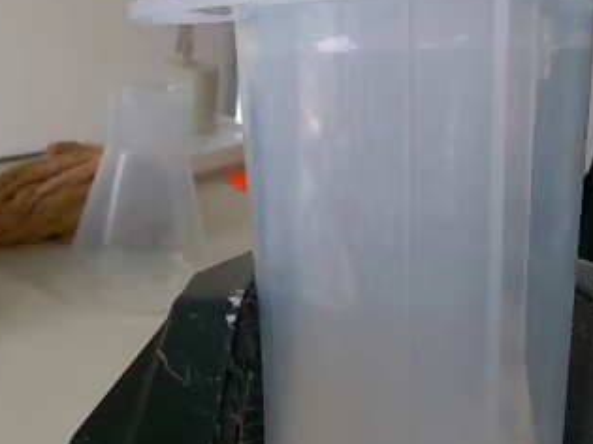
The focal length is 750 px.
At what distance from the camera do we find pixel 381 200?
72 mm

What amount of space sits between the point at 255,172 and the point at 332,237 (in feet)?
0.041

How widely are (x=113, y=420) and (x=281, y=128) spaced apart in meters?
0.033

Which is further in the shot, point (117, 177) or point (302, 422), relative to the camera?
point (117, 177)

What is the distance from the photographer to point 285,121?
0.250 feet

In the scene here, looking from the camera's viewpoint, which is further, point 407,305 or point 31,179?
point 31,179

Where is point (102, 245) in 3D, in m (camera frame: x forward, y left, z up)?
(0.436, 0.113, -0.014)

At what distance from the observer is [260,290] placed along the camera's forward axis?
8.5 centimetres

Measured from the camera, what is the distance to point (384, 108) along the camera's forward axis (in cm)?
7.1

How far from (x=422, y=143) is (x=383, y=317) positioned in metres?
0.018

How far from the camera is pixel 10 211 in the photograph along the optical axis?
478 mm

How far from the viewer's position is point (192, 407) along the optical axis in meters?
0.066

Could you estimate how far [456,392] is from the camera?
0.075 metres

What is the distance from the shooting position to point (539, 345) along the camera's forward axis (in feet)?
0.251

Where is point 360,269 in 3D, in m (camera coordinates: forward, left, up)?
(0.074, -0.006, -0.005)

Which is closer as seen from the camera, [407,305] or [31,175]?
[407,305]

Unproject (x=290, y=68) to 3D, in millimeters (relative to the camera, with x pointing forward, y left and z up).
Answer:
(75, 1, 15)

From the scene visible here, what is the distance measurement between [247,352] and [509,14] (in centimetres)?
4.4

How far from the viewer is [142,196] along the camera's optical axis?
0.438m

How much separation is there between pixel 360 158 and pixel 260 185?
14 mm
